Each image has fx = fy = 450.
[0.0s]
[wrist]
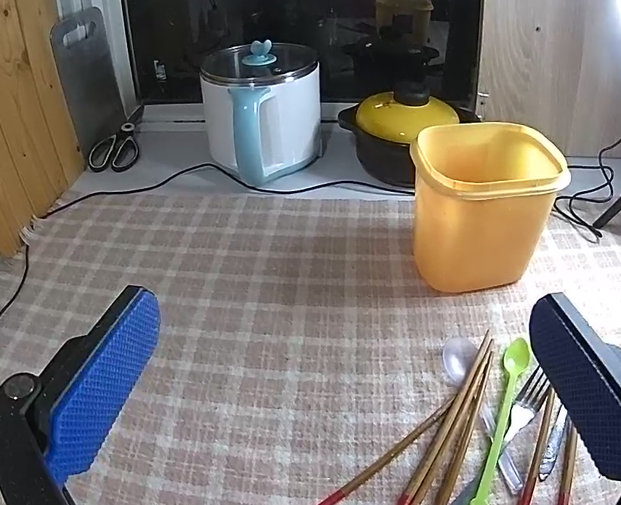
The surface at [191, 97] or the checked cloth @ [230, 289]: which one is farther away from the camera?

surface at [191, 97]

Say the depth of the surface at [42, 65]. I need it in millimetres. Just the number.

516

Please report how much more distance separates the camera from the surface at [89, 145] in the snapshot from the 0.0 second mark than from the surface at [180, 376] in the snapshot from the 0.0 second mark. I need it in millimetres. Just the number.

284

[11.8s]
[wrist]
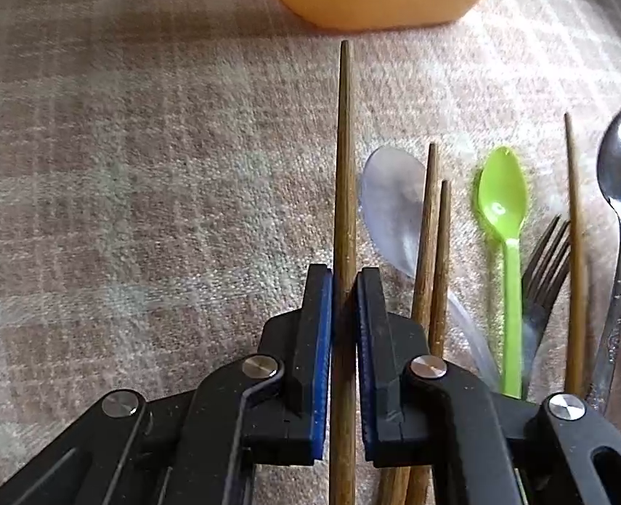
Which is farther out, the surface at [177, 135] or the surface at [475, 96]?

surface at [475, 96]

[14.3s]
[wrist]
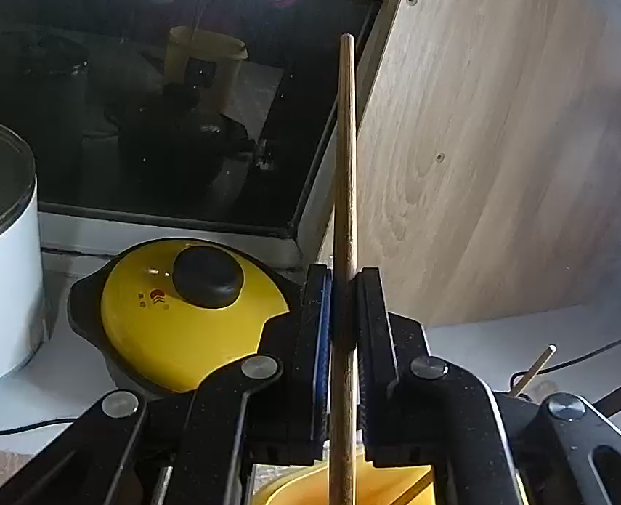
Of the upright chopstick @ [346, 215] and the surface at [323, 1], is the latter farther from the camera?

yes

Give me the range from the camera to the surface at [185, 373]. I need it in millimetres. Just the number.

275

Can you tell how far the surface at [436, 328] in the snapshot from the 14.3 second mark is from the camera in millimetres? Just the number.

525

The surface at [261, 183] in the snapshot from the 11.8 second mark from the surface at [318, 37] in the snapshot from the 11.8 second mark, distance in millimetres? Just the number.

77

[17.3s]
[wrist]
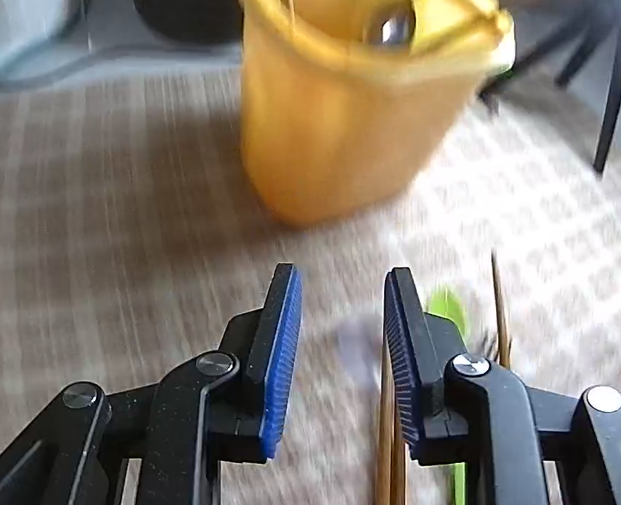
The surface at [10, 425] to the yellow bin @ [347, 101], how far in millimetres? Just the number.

240

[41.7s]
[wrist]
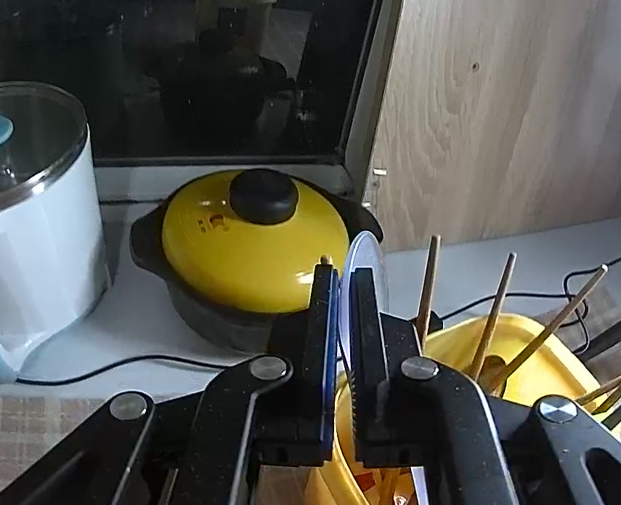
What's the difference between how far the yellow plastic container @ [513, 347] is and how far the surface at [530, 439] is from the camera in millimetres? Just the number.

165

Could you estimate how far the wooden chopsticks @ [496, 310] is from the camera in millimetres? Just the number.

224

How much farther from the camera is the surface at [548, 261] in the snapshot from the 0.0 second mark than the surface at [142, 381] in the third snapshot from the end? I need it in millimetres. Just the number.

200

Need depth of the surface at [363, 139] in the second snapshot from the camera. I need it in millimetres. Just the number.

173

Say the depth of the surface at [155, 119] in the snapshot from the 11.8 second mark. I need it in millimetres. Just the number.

147

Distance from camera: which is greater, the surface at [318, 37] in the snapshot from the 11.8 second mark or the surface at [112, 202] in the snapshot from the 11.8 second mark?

surface at [318, 37] in the snapshot from the 11.8 second mark

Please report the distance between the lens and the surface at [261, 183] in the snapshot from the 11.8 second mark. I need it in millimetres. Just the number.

154

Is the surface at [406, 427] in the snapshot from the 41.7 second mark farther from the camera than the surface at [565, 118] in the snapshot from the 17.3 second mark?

no

